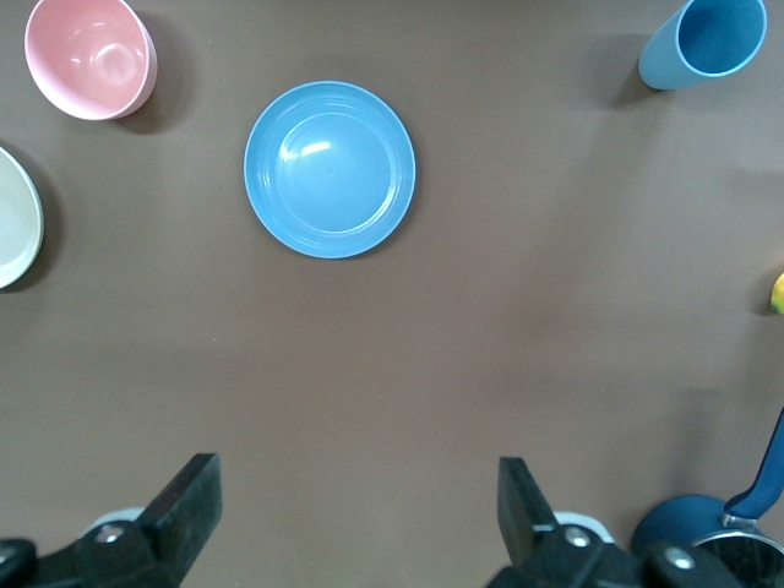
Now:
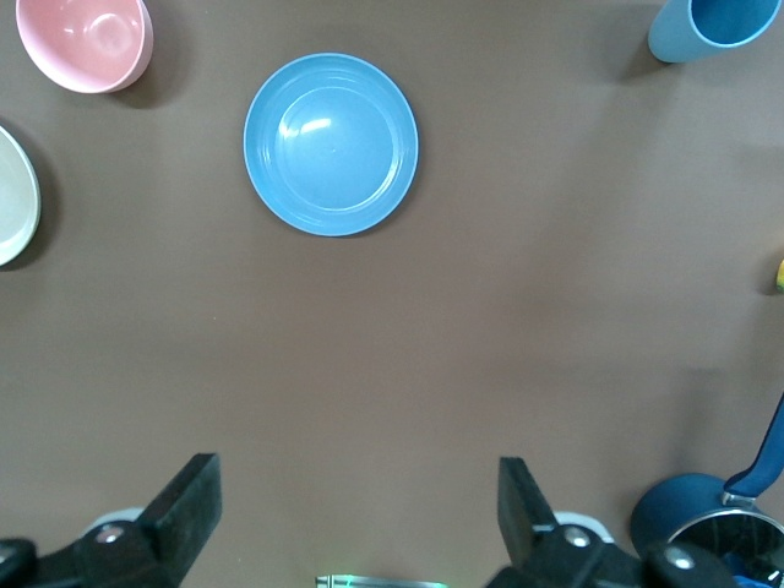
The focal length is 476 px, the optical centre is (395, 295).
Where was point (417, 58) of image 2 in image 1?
[414, 85]
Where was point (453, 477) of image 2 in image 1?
[452, 498]
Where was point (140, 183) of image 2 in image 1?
[142, 206]
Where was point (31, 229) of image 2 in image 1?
[33, 252]
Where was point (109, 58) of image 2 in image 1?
[114, 86]
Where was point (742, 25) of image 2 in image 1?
[729, 55]
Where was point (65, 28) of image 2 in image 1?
[72, 58]
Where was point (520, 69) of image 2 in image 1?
[514, 95]
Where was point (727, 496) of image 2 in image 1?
[727, 518]
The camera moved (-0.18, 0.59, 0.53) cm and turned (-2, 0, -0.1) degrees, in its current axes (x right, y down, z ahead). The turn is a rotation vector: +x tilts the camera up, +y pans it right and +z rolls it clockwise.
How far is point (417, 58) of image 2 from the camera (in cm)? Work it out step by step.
Match in image 1: (414, 85)
Lens distortion: small
With the camera's turn undone = (414, 85) rotated by (2, 0, 0.1) degrees = (415, 65)
Parallax in y = 65 − 58 = 7 px, too small to triangulate
Depth ≈ 53.1 cm
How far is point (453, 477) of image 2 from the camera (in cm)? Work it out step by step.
Match in image 1: (452, 498)
Lens distortion: small
With the camera's turn undone = (452, 498) rotated by (2, 0, 0.1) degrees = (451, 479)
Parallax in x = 451 − 453 = -2 px, too small to triangulate
Depth ≈ 64.2 cm
